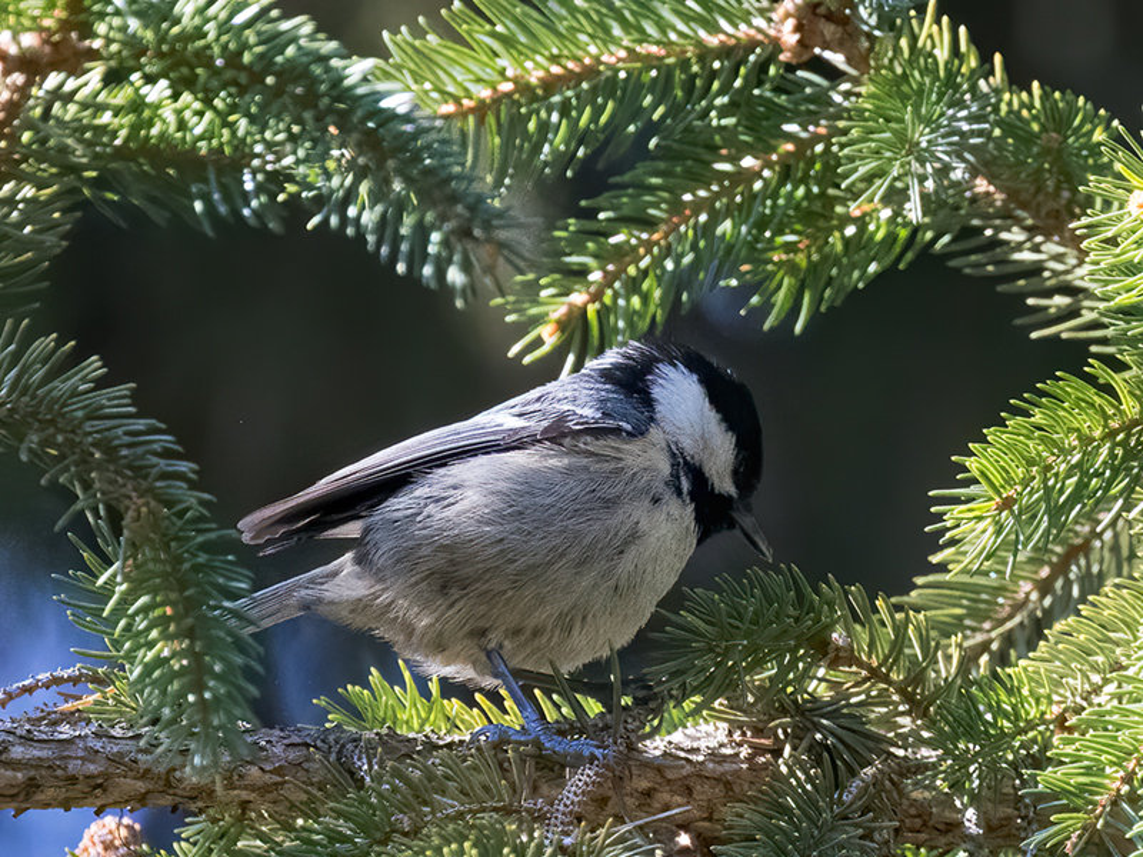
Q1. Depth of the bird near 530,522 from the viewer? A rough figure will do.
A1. approx. 27 cm

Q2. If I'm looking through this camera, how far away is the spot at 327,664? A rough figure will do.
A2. approx. 33 cm

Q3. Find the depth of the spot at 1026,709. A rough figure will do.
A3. approx. 22 cm

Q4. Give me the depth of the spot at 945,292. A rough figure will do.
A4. approx. 37 cm

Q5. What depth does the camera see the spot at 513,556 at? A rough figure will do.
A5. approx. 27 cm

